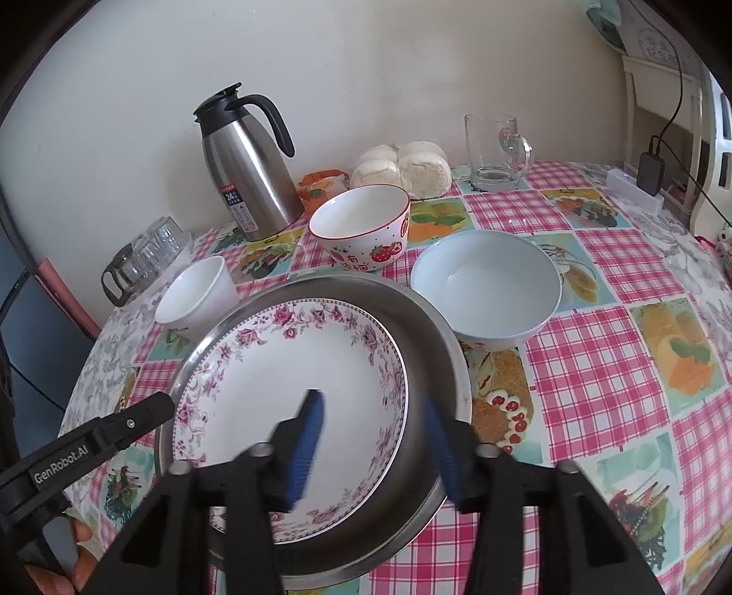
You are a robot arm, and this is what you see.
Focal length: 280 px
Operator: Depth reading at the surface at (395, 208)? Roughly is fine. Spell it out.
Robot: three hundred three millimetres
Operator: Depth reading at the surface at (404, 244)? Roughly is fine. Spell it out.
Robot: two hundred ninety-seven millimetres
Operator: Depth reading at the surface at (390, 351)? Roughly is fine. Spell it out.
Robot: one hundred sixty-nine millimetres
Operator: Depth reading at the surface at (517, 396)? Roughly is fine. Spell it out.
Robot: one hundred eighty-two millimetres
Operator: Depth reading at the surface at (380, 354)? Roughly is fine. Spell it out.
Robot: one hundred eighty-two millimetres
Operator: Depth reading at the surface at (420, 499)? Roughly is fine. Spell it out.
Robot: one hundred eight millimetres
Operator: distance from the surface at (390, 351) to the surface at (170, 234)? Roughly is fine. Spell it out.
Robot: six hundred thirty-seven millimetres
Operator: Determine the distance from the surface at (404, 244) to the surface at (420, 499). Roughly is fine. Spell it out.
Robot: two hundred fifty-one millimetres
